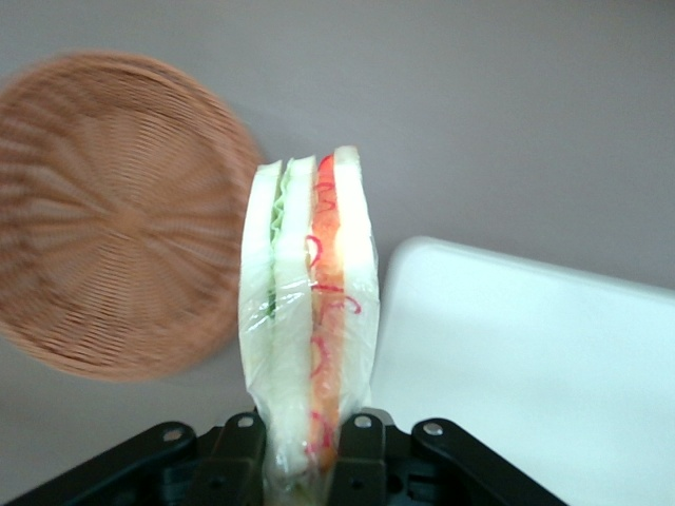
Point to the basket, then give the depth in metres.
(107, 216), 0.40 m

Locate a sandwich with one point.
(308, 306)

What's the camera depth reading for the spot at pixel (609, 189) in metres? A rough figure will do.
0.41

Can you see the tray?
yep

